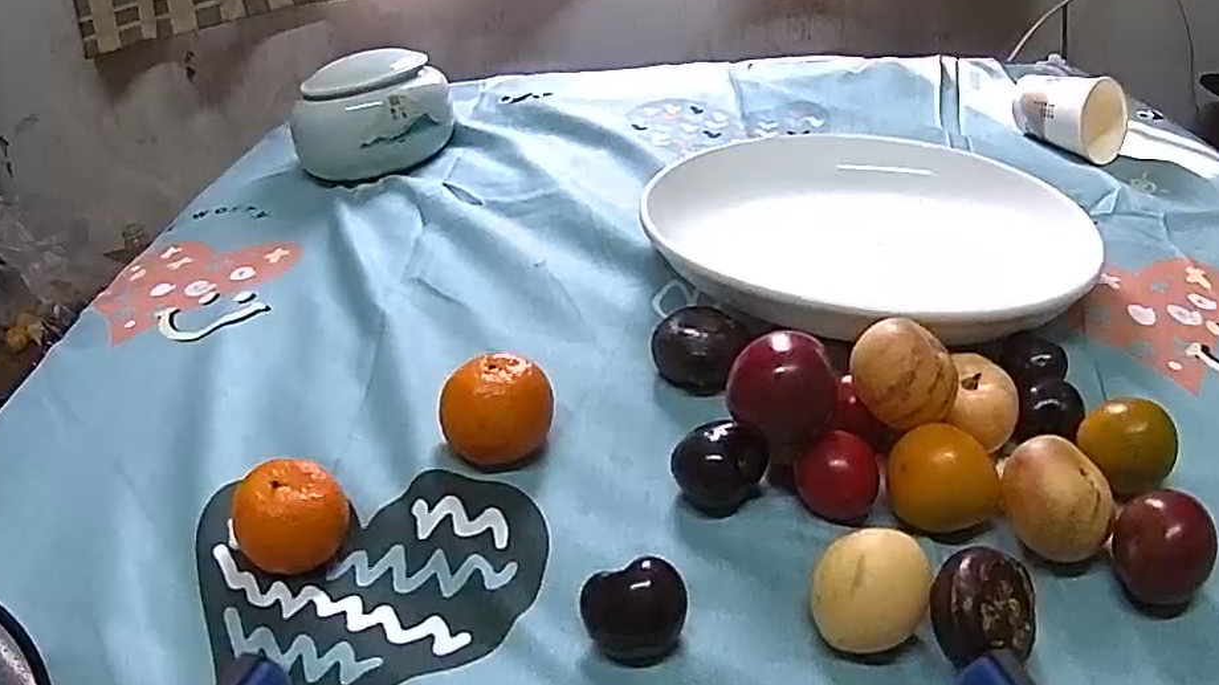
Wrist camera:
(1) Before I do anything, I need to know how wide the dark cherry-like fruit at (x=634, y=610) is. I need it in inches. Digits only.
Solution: 1.2
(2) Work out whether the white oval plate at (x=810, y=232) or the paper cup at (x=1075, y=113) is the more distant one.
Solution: paper cup
